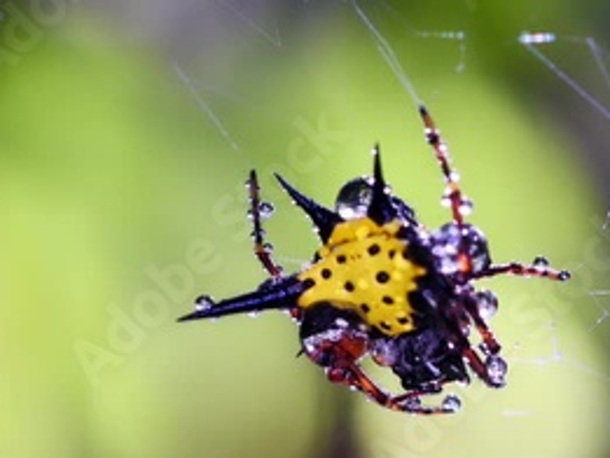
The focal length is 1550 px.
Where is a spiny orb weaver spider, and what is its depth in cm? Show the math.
Location: (386, 288)
Edges: (255, 241), (498, 344)
Apparent size = sqrt((498 - 255)^2 + (344 - 241)^2) = 264 px
True size ≈ 1.1 cm
Distance from the camera = focal length * true size / apparent size = 1550 * 1.1 / 264 = 6.5 cm
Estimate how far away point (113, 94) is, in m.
0.091
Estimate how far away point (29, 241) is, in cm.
8.9
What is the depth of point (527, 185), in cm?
9.0
